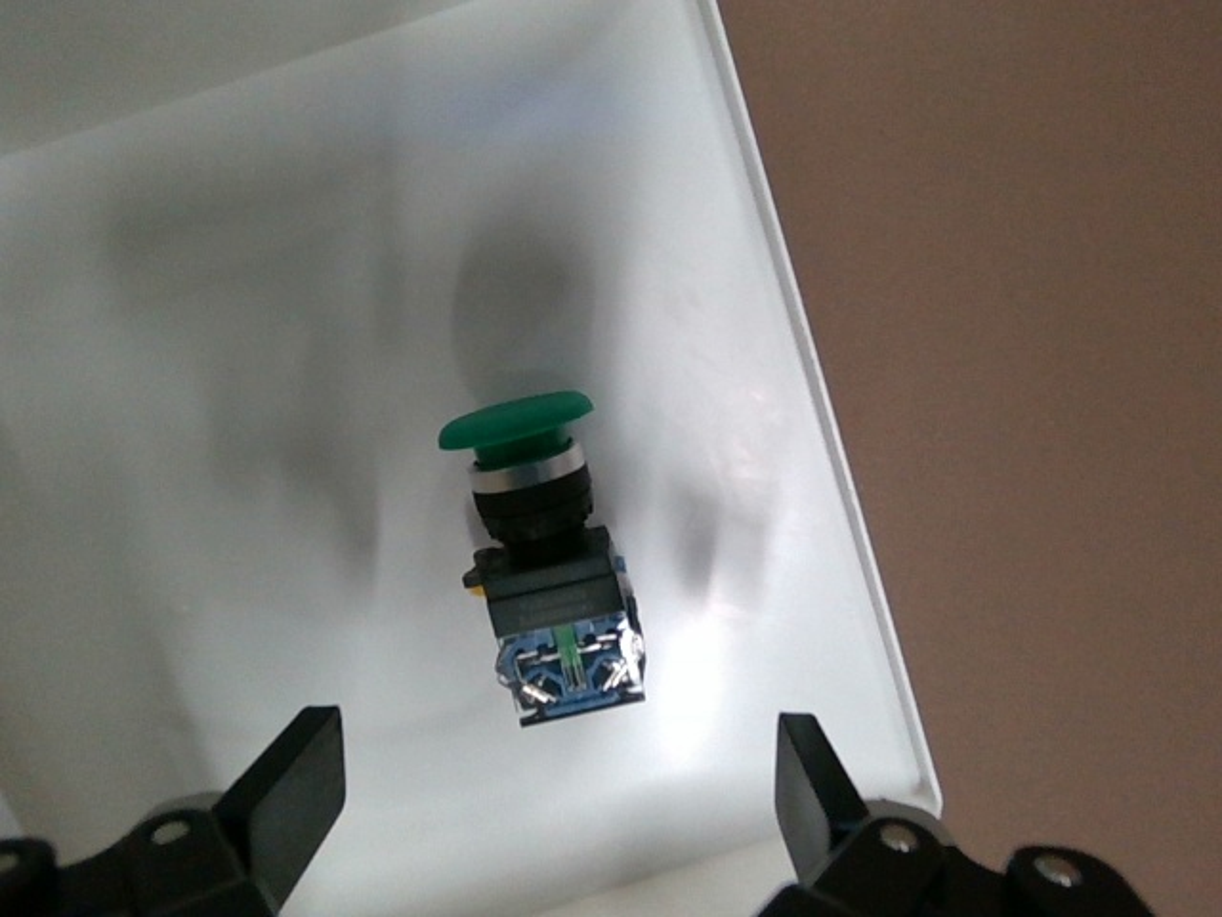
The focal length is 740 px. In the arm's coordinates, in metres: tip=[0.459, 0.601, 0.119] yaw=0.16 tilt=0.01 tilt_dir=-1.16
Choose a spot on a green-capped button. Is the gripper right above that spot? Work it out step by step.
Green-capped button: pixel (547, 553)
Going straight down, the gripper lands at: (571, 685)
Offset right in the image: about -0.006 m
Offset up in the image: about 0.034 m
Image right, in the arm's axes = (cos(yaw), sin(yaw)) = (cos(0.16), sin(0.16)) = (0.987, 0.159)
Image up, in the arm's axes = (-sin(yaw), cos(yaw)) = (-0.159, 0.987)
Move = offset right * image right + offset up * image up = -0.006 * (0.987, 0.159) + 0.034 * (-0.159, 0.987) = (-0.011, 0.033) m
Target = tip + move = (0.459, 0.601) + (-0.011, 0.033) = (0.448, 0.634) m
Distance to move = sqrt((-0.011)^2 + 0.033^2) = 0.035 m
Lined up (within 0.02 m)? 0.035 >= 0.02, so no
